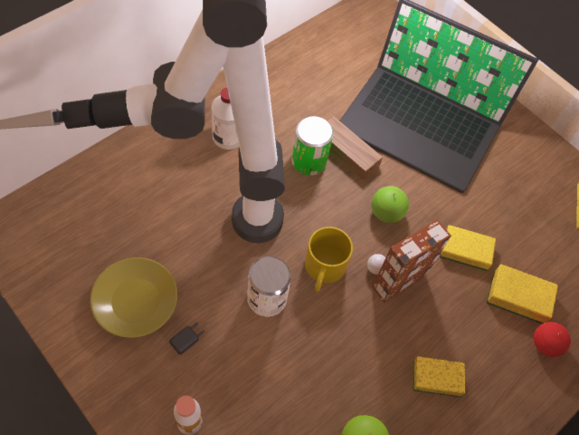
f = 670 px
Operator: Does pixel <554, 46> appear closer to the camera than pixel <298, 286> in this picture?
Robot: No
Operator: Depth to the plug located at <185, 339>, please. (in metres)
Robot: 1.18 meters
Operator: Please report the distance between the lens and the ball located at <375, 263>. (in metres)
Robot: 1.26 meters
Operator: The ball located at <375, 263> is how far from pixel <298, 286> in metres?
Robot: 0.15 meters
Operator: Along the viewing direction, how far away is the sponge located at <522, 294> in metres?
Robot: 1.25 meters
